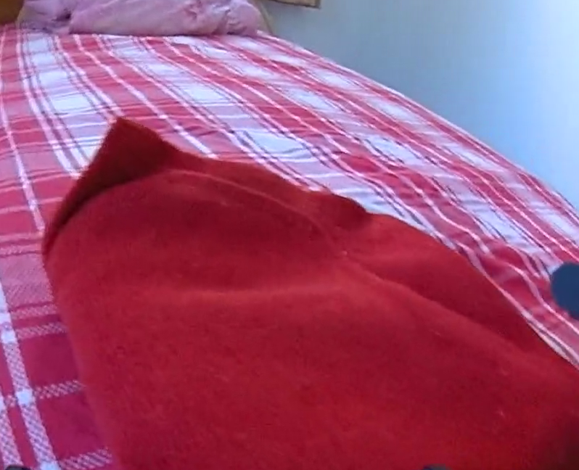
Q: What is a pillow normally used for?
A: Resting the head on
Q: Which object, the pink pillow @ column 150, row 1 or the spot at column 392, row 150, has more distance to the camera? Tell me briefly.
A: The pink pillow @ column 150, row 1 is further.
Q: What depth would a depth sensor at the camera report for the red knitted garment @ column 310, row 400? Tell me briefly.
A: It's roughly 12.8cm from the lens.
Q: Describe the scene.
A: A piece of solid red fabric lies on a bed with a red, pink and white plaid cover. A pink pillow is at the far end, and a pale wall is on the right. Small dark parts show at the edges of the view.
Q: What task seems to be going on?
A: Something soft made of cloth seems to be being handled, perhaps folded or spread out.
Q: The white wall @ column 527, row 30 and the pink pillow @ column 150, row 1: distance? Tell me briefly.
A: Around 123.4cm, point to point.
